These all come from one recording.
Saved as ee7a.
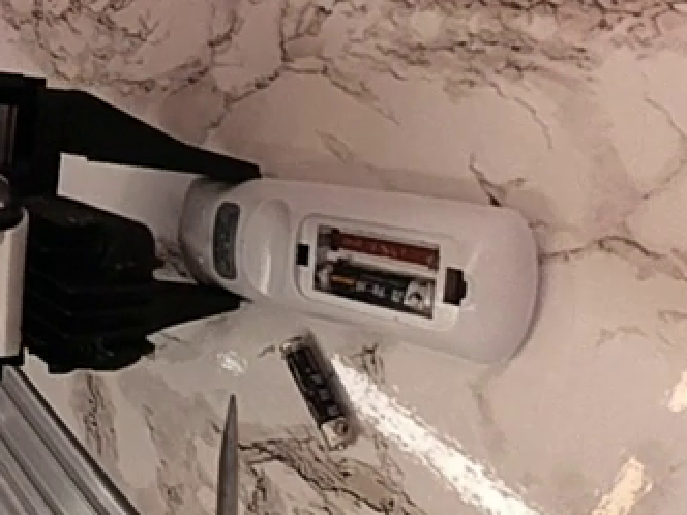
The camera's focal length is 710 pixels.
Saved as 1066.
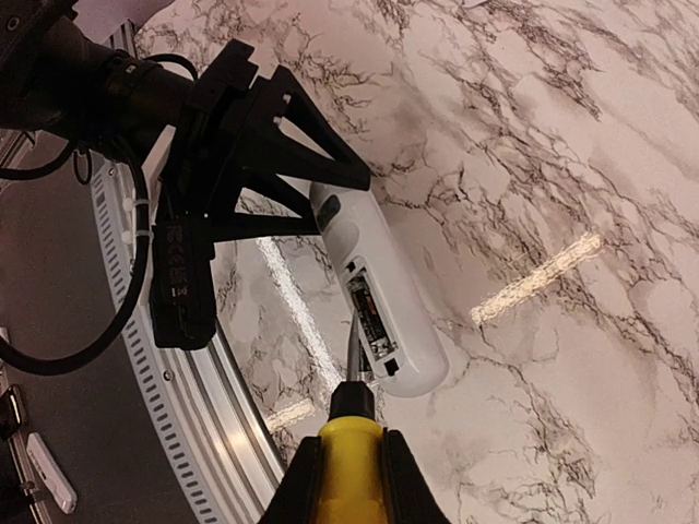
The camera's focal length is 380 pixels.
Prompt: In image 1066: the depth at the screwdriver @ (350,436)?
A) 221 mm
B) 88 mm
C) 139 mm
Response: B

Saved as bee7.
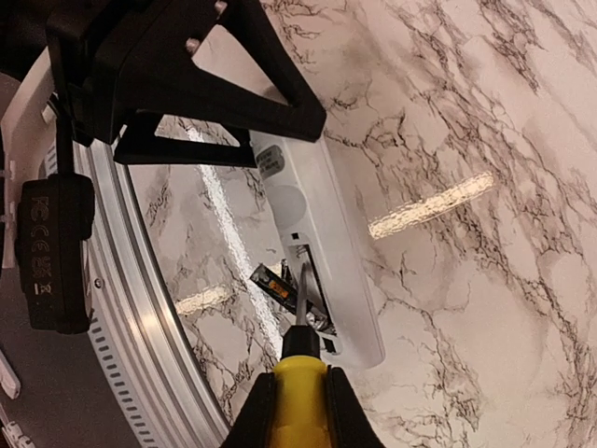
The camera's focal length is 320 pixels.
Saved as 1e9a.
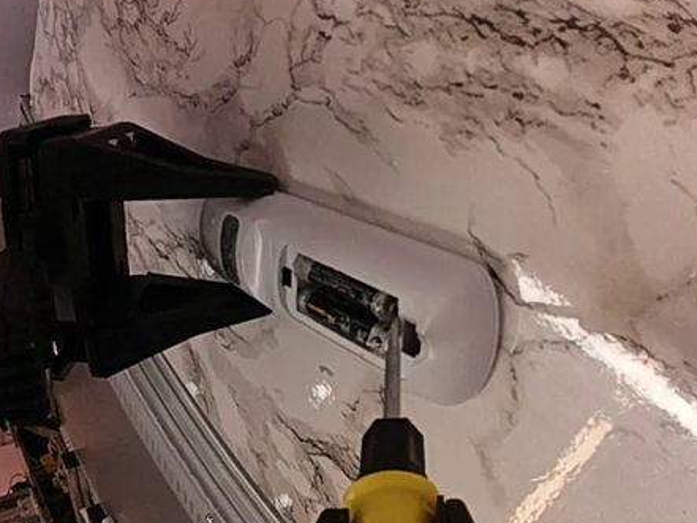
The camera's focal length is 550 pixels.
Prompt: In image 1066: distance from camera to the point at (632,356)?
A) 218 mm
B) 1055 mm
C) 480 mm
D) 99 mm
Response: A

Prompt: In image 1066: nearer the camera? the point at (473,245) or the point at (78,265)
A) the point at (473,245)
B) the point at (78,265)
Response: A

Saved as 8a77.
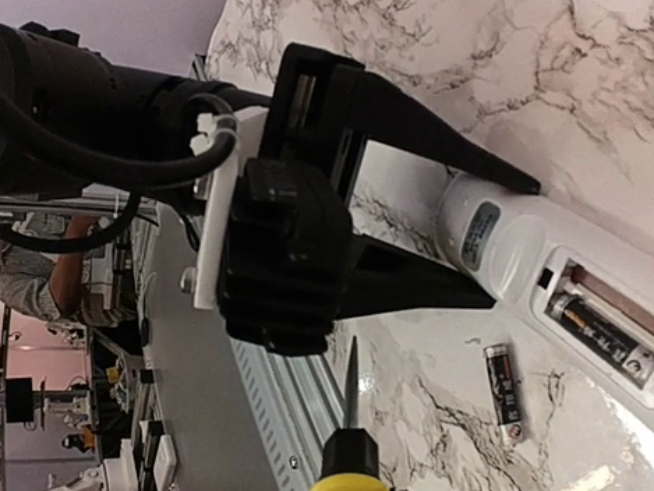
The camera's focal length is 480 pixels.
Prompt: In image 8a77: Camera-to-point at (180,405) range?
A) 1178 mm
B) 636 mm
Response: B

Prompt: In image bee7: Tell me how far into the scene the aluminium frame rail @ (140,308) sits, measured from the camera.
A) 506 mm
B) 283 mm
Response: B

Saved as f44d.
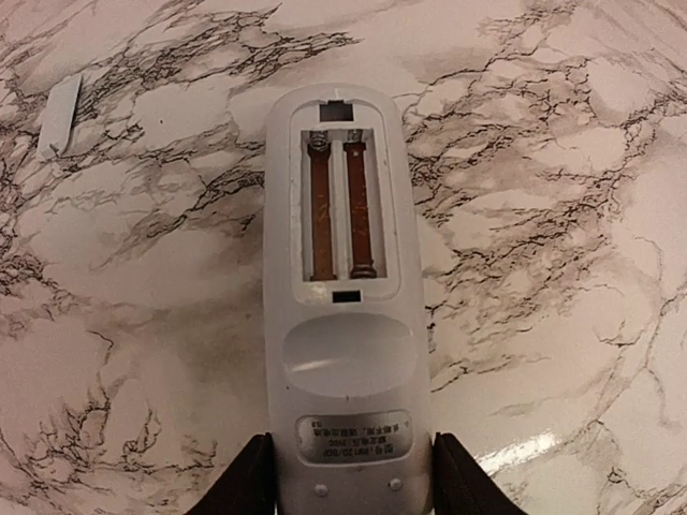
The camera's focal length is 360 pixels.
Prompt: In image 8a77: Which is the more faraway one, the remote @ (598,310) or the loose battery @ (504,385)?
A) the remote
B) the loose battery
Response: B

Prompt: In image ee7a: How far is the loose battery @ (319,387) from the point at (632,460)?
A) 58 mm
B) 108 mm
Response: B

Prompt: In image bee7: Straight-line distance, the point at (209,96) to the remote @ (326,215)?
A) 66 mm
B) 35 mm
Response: A

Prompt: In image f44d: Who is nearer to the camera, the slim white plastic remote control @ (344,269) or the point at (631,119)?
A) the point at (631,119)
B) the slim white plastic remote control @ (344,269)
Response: B

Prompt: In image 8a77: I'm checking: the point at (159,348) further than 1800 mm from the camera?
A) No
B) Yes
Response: A

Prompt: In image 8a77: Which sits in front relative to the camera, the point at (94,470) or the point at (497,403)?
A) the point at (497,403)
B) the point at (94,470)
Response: A

